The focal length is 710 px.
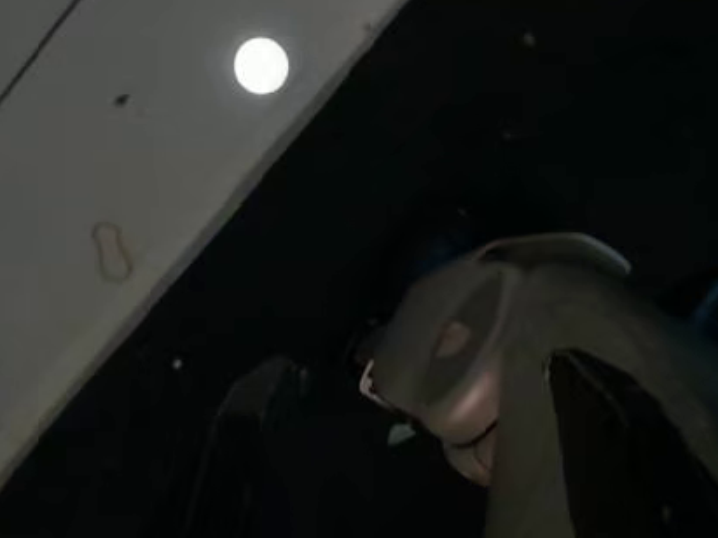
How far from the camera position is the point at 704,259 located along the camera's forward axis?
61.6 cm

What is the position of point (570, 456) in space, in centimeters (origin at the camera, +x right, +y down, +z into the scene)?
(3.1, 2.7, 10.2)

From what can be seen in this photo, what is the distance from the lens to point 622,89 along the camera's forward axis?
58.2cm

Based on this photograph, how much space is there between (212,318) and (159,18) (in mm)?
254

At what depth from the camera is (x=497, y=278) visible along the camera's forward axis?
296 mm

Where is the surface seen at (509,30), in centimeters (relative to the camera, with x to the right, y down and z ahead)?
(12.3, -19.3, 57.2)

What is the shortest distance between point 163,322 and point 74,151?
164 mm

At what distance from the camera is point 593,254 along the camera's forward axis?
0.292 metres

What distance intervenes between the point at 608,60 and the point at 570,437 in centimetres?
54.2

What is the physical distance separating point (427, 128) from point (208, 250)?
0.700ft

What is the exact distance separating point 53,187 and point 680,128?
0.537 meters

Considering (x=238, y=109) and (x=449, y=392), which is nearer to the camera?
(x=449, y=392)

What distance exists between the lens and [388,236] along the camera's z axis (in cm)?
61.1

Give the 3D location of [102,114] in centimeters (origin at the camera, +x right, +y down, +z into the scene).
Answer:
(-21.5, -13.0, 60.2)

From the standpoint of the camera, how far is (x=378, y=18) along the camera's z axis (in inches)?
22.51

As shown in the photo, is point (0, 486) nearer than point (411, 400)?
No

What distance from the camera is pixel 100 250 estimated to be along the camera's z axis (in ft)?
2.031

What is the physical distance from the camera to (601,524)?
0.087 m

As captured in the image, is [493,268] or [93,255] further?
[93,255]

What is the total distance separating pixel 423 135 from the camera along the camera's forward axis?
0.593m

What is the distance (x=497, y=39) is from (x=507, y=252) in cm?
30.8
